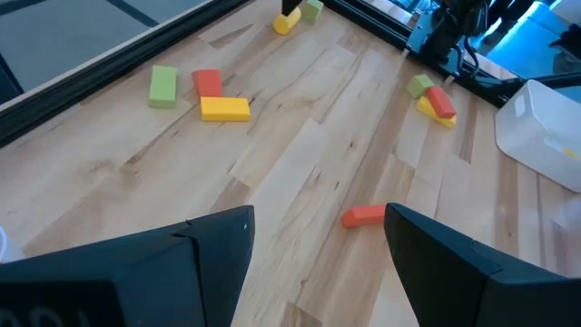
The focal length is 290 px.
The spot at (x=475, y=129) is further than the red bar at (x=365, y=215) by how much (inches)? Round it.

Around 8 inches

In this image, is the spot at (x=212, y=276) over 5.7 inches away from the camera? True or false?

False

How far is the spot at (x=460, y=78) from where the picture was taken (inches)? Round it.

Around 24 inches

Determine whether the spot at (x=138, y=60) is located at a distance greater than 40 inches from the camera. True or false?

False

So how far away from us is the spot at (x=117, y=17) in this picture (inches)? Round it.

Around 65 inches

What's the difference between how far the spot at (x=361, y=82) is and how far the spot at (x=192, y=118) is from the camera (inches)? Round it.

Around 6 inches

